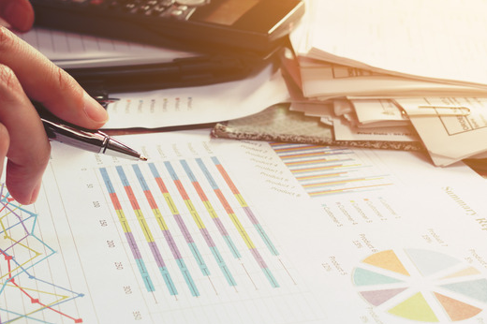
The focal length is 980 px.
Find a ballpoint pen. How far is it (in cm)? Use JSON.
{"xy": [84, 138], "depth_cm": 39.6}
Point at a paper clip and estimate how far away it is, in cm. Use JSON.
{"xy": [439, 111], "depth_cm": 45.3}
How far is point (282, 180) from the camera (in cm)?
42.5
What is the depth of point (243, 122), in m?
0.464
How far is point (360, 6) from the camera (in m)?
0.541
